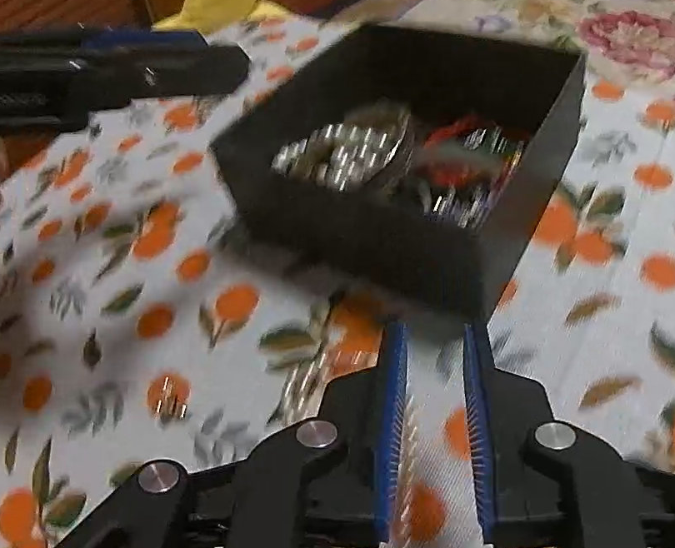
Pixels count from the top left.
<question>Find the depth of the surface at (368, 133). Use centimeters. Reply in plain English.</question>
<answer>The estimated depth of the surface at (368, 133) from the camera is 24.5 centimeters.</answer>
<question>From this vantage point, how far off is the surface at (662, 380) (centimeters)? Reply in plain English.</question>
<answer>Looking through the camera, the surface at (662, 380) is about 15.6 centimeters away.</answer>
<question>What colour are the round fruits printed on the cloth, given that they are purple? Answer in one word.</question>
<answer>Orange</answer>
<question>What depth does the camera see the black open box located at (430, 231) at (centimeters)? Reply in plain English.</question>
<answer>The photo places the black open box located at (430, 231) at a depth of 16.2 centimeters.</answer>
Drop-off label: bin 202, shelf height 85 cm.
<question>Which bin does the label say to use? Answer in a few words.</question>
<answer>Bin 202</answer>
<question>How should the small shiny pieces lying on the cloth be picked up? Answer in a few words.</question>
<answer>Gently, with a light pinch.</answer>
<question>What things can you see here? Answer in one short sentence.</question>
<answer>I can see an open container with shiny jewelry-like items, a patterned cloth, some small shiny pieces on the cloth, and black gripper parts.</answer>
